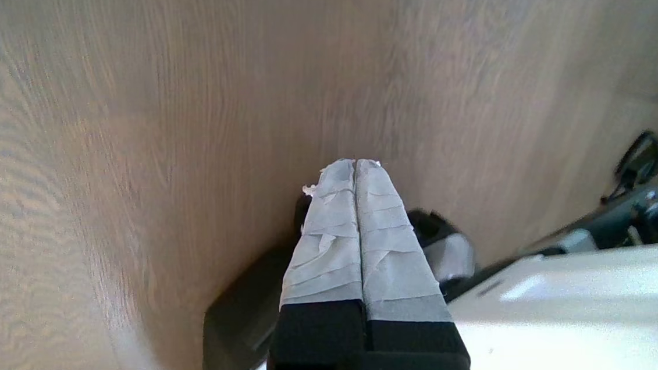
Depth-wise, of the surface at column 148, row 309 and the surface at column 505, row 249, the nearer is the surface at column 148, row 309.
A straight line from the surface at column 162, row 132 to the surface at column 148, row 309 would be 301 mm long.
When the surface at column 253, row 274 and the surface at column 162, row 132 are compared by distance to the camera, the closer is the surface at column 162, row 132.
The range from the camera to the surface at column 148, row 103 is 498 mm.
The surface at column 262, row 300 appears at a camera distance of 570 mm.
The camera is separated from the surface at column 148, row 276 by 591 mm.
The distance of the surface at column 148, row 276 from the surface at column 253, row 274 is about 180 mm.
